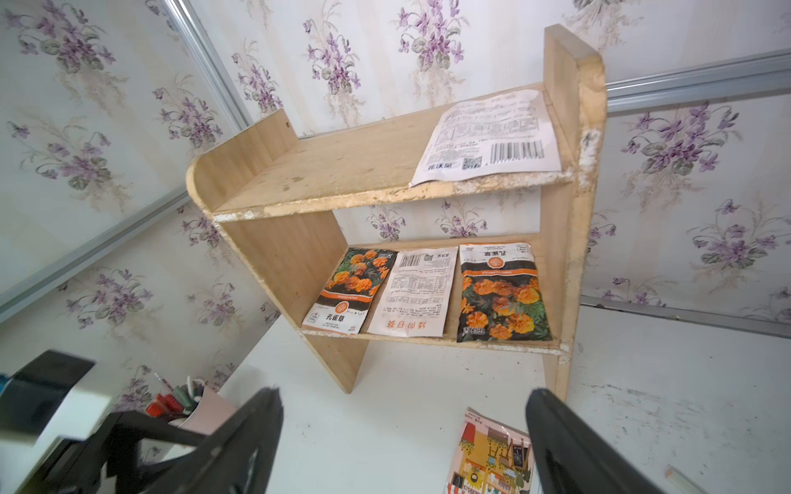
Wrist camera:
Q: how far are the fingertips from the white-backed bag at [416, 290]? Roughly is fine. Approximately 13 inches.
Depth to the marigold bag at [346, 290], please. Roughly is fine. Approximately 19 inches.
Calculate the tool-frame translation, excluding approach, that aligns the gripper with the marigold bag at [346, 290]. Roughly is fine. It's 4 inches left and 8 inches down.
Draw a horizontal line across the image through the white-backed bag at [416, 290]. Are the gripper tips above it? No.
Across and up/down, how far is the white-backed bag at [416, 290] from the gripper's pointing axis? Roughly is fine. It's 1 inch right and 7 inches down.
